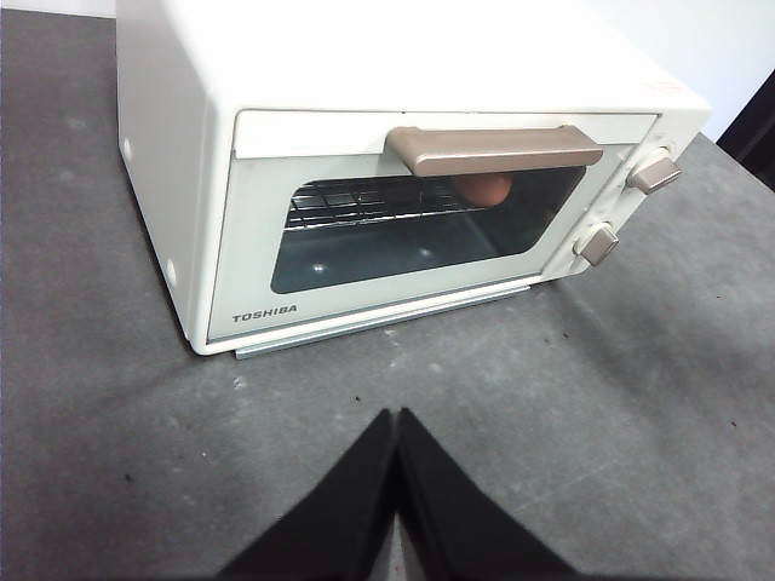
<question>Follow the gripper's pointing line: does it get within 2 cm of the handle at x=455, y=151?</question>
<answer>no</answer>
<question>In the gripper's frame of reference, is the egg at x=482, y=190 up or down from the jaws' axis, and how much? Use cm. Answer in a sentence.</question>
<answer>Seen from the wrist camera, the egg at x=482, y=190 sits off the gripper axis vertically, at 0.4 cm up.</answer>
<question>What advance is still needed to bring the fingertips level with the handle at x=455, y=151? Use cm. Answer in a sentence.</question>
<answer>The handle at x=455, y=151 lies ahead of the gripper tips, along the gripper axis, by 16.5 cm.</answer>
<question>What lateral offset do the fingertips have to make up to be aligned with the egg at x=482, y=190? Use cm. Answer in a sentence.</question>
<answer>The side offset from the fingertips to the egg at x=482, y=190 works out to 5.8 cm to the right.</answer>
<question>Along the approach vector, what's the offset from the TCP to the egg at x=482, y=190? Use cm. Answer in a sentence.</question>
<answer>The fingertips would draw level with the egg at x=482, y=190 after a forward move of 27.1 cm.</answer>
